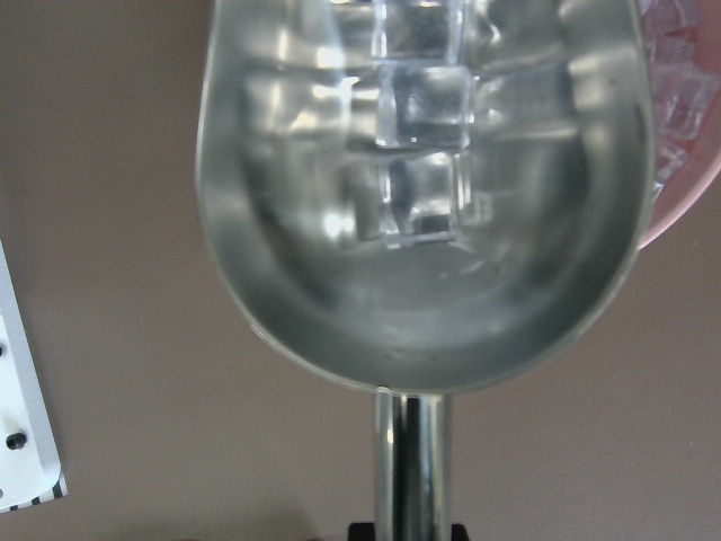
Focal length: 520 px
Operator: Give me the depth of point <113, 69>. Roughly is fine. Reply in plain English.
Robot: I'd estimate 333mm.
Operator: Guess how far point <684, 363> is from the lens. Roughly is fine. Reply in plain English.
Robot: Around 256mm.
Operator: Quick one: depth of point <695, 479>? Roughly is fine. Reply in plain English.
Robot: Roughly 256mm from the viewpoint.
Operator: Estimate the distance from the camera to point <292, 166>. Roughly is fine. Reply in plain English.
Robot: It's about 123mm away.
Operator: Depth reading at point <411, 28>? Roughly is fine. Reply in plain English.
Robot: Around 121mm.
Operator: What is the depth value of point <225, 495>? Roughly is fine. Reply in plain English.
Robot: Point <225, 495> sits about 317mm away.
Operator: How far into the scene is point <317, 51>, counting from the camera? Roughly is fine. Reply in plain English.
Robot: The depth is 121mm.
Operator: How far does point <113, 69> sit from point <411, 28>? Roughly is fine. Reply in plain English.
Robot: Just about 281mm.
